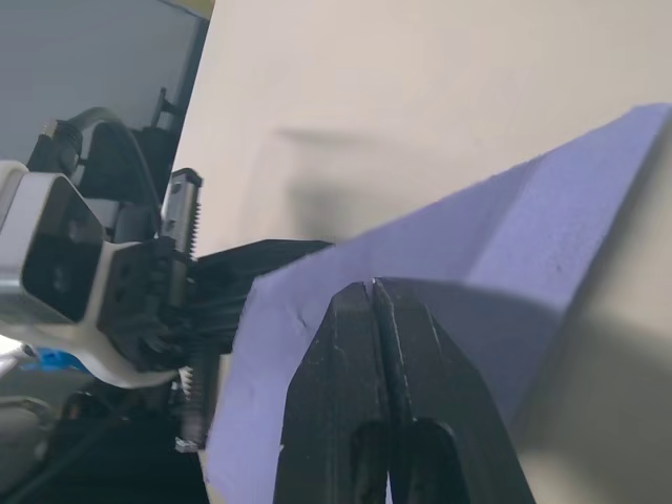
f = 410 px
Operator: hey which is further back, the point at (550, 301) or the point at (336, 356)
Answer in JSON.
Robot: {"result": "point at (550, 301)"}
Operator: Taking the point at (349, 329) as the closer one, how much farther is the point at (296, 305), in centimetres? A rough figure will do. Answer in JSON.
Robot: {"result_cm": 4}
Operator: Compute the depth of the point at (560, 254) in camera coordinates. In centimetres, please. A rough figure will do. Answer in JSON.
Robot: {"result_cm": 9}
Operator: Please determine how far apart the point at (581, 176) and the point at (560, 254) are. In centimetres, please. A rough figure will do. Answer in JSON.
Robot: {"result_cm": 2}
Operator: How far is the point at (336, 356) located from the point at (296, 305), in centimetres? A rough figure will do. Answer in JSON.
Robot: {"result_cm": 5}
